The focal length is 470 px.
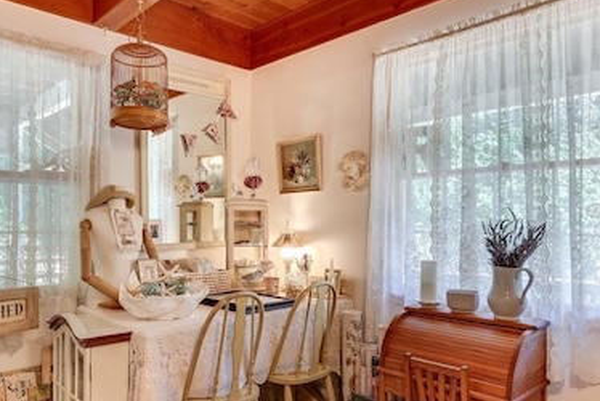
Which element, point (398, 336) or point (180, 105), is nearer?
point (398, 336)

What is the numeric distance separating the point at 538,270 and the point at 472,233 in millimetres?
328

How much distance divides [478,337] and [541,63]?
1.27m

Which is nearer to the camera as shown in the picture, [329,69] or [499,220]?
[499,220]

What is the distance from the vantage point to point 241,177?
3534mm

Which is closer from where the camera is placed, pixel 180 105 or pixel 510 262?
pixel 510 262

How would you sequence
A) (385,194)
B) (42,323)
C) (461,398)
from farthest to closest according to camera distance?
(385,194)
(42,323)
(461,398)

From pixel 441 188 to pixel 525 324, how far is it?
2.59 ft

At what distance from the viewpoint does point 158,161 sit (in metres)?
2.98

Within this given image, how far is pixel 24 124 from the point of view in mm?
2327

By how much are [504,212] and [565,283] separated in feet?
1.30

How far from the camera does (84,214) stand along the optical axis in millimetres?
2509

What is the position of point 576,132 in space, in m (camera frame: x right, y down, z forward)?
(1.17, -0.29, 2.21)

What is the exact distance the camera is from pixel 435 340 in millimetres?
2174

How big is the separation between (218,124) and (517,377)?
2.40 metres

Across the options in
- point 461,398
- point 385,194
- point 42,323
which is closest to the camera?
point 461,398

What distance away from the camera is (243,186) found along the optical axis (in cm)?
352

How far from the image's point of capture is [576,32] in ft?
7.43

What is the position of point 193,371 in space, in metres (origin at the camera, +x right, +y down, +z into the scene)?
(-0.46, 0.74, 1.98)

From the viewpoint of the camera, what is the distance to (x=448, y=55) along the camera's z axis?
8.60 ft

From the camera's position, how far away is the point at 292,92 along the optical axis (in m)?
3.42

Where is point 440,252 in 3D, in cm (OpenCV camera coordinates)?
(71, 28, 256)

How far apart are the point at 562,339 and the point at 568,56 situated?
4.07ft
